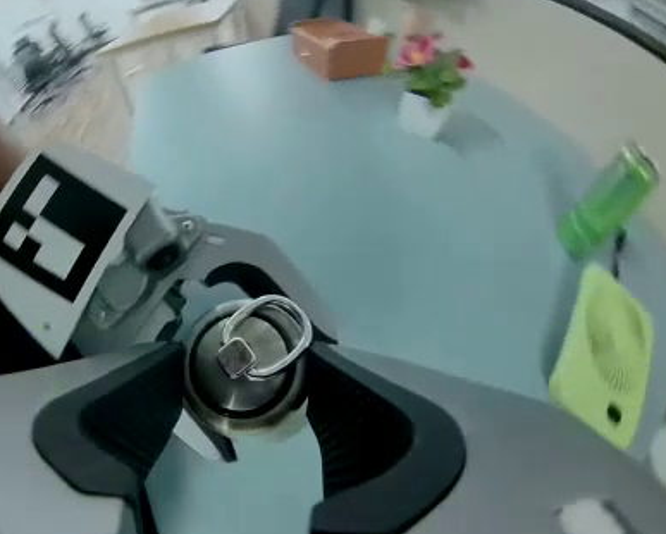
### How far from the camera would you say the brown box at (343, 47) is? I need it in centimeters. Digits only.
42.6

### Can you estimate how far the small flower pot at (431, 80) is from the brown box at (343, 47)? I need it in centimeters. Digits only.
25.6

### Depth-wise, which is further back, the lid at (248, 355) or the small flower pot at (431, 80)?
small flower pot

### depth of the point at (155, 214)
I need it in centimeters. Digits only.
9.3

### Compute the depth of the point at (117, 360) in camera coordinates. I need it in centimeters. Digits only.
6.9

